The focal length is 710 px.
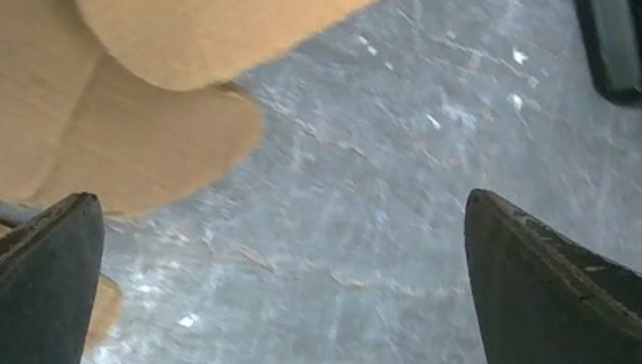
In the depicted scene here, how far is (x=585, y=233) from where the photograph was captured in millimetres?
481

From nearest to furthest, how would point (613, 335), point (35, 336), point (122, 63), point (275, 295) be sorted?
point (613, 335) < point (35, 336) < point (122, 63) < point (275, 295)

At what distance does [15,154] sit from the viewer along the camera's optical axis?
17.9cm

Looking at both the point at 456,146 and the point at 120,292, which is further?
the point at 456,146

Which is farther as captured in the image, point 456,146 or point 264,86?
point 456,146

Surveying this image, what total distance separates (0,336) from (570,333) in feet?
0.252

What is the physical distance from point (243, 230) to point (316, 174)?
0.134 feet

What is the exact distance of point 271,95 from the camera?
0.263 m

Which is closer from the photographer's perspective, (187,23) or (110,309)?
(187,23)

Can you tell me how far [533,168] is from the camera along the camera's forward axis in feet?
1.357

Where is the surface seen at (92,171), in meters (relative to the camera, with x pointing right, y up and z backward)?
(-0.063, 0.003, -0.194)

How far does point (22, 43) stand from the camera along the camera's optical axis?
0.175m

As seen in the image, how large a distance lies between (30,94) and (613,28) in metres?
0.341

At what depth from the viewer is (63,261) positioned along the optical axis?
0.402 ft

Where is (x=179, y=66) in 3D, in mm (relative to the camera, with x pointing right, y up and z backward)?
(-40, 33, -196)

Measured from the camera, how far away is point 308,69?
0.898 ft

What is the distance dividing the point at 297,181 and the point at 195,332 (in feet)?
0.227

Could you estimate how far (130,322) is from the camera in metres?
0.242

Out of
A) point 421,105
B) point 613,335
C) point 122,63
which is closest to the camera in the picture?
point 613,335

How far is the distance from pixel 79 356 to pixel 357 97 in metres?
0.186

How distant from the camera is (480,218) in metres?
0.139

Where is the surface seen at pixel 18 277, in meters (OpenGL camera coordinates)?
(-0.044, -0.014, -0.103)

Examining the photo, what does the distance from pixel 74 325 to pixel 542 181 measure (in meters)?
0.344
